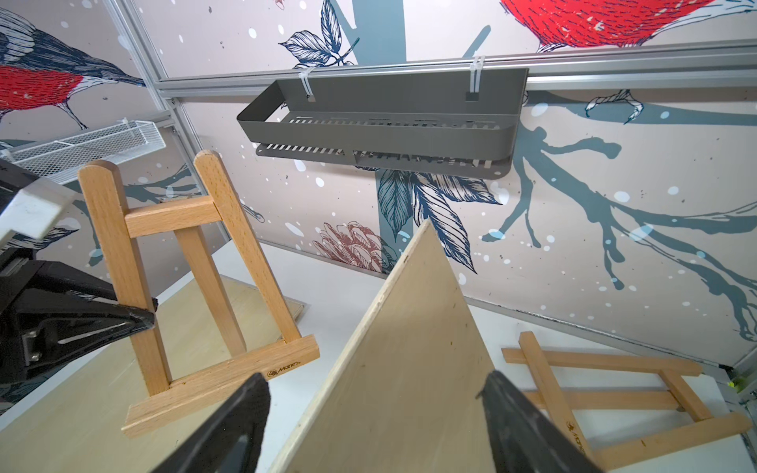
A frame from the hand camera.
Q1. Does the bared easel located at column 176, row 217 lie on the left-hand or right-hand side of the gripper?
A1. Pretty sure it's left.

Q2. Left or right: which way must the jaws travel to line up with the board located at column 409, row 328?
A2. Confirmed: right.

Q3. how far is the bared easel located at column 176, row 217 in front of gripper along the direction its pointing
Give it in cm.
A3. 14.2 cm or so.

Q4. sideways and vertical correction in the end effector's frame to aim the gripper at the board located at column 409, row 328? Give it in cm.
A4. You'd move 2.4 cm to the right and 6.5 cm down.

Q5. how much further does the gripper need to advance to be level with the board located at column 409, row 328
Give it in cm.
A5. Roughly 9.2 cm.

